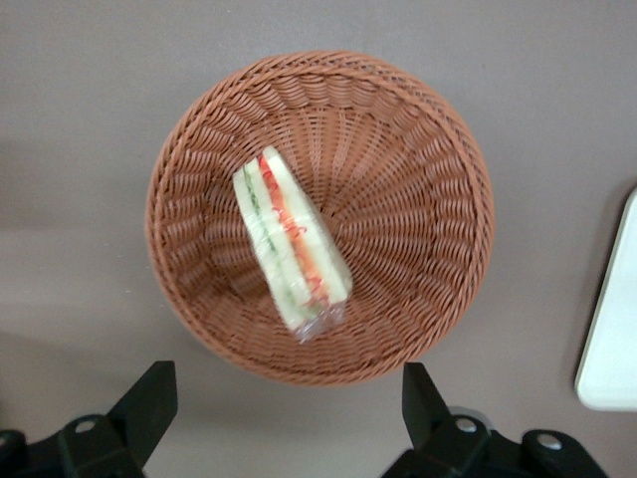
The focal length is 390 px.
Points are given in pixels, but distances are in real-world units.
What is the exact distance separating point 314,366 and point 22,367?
32.6 centimetres

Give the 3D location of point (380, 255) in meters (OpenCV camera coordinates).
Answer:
(0.058, 0.011, 0.374)

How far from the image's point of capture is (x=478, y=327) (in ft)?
1.367

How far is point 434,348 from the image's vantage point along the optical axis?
423mm

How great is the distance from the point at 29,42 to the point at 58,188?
0.124 meters

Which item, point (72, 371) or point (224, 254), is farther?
point (72, 371)

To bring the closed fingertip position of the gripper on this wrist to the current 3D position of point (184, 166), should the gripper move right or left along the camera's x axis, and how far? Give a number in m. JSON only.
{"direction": "left", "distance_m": 0.100}

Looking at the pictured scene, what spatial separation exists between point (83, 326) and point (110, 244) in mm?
102

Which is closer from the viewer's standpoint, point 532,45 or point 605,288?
point 532,45

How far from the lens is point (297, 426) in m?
0.453

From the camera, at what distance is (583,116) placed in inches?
13.87

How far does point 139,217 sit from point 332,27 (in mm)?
249

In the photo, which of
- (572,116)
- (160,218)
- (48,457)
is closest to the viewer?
(48,457)

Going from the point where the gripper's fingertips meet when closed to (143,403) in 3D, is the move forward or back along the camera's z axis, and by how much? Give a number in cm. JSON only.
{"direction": "back", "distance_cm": 4.3}

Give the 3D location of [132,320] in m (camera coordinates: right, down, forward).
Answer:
(-0.200, 0.081, 0.408)

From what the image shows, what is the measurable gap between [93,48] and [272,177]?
19.5cm

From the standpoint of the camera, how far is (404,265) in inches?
14.89

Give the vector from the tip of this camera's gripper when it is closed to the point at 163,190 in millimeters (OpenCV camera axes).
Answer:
(-115, -96, 148)

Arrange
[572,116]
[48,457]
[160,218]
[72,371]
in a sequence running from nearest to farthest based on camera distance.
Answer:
[48,457], [160,218], [572,116], [72,371]

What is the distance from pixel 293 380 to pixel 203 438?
6.84 inches

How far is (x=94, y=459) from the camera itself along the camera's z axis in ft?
0.287

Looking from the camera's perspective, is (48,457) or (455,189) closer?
(48,457)

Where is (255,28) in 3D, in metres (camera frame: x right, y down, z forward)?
(-0.056, -0.184, 0.326)

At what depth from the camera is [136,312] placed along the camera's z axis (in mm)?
405

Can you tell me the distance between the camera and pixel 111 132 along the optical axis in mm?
350

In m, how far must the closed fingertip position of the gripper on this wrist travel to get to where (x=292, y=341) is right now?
0.232

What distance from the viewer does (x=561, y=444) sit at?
9.3cm
